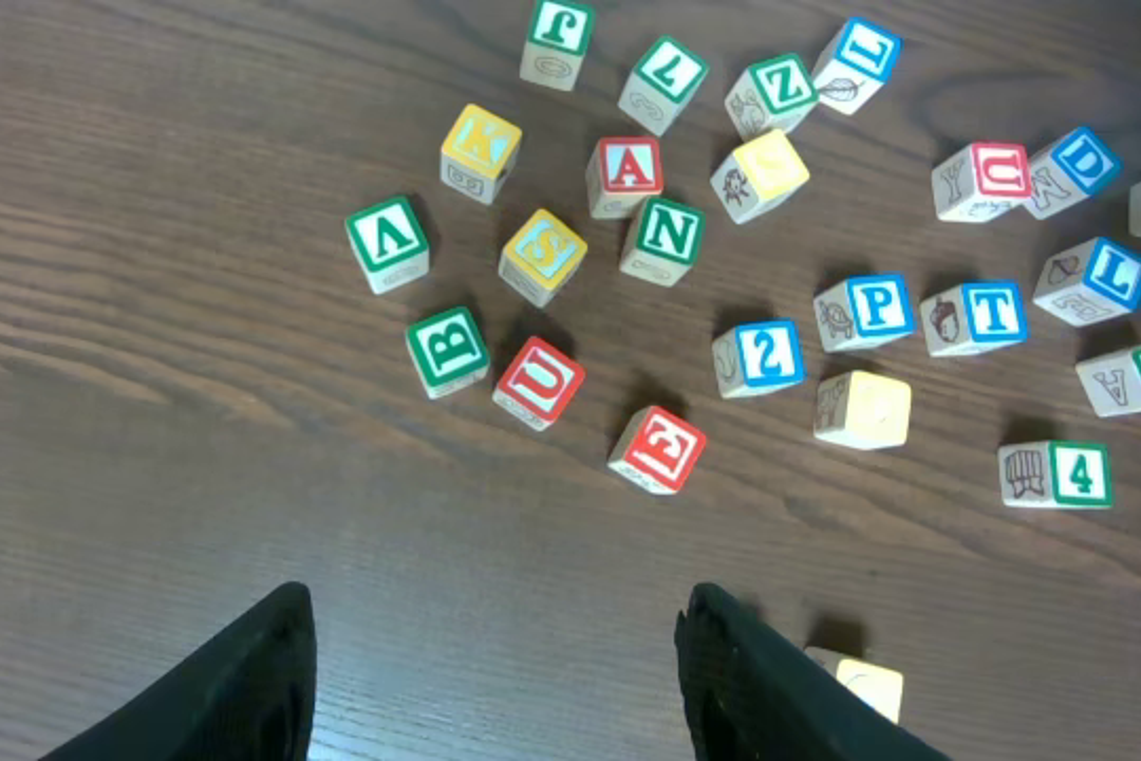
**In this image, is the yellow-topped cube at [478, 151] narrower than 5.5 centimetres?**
yes

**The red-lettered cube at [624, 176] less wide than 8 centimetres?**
yes

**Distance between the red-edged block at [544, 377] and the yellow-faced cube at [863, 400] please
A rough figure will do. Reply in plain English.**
I get 15 centimetres.

